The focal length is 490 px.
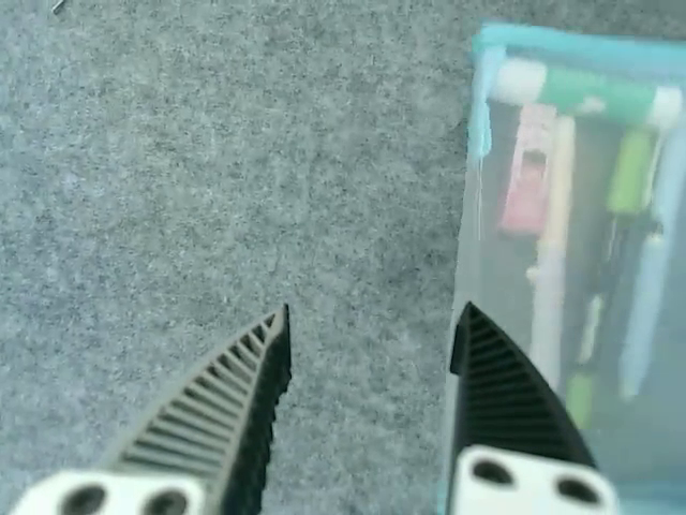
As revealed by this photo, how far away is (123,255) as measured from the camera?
0.647ft

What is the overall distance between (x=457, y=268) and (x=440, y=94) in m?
0.07

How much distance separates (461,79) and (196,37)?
0.11 m

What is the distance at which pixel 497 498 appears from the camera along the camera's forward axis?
70mm

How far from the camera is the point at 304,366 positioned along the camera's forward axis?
0.20m

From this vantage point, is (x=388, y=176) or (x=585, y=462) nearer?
(x=585, y=462)

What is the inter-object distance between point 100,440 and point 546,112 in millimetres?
229

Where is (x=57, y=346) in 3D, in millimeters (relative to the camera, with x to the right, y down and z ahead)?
(-112, 37, 199)

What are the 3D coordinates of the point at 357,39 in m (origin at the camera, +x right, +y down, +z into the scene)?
(0.009, -0.085, 0.192)

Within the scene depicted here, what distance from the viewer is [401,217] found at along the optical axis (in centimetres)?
19.5

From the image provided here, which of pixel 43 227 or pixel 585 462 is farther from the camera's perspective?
pixel 43 227

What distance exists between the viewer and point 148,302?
19.6cm

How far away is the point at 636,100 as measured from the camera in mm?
205

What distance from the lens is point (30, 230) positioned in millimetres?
202

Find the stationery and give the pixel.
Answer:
(631,173)

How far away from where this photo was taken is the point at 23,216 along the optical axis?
202mm

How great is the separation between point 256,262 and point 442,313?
78mm
